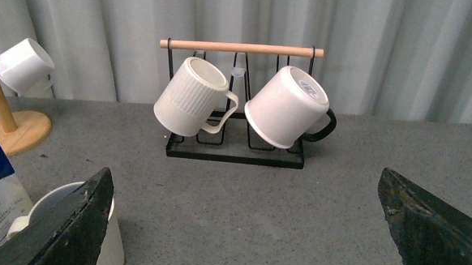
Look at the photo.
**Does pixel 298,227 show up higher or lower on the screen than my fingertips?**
In the frame, pixel 298,227 appears lower than the fingertips.

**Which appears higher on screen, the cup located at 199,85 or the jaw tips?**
The cup located at 199,85 is higher in the picture.

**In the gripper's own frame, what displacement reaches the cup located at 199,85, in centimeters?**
It's 2.8 cm to the left, 13.1 cm down and 32.0 cm forward.

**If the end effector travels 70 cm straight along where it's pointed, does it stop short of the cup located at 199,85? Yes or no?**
no

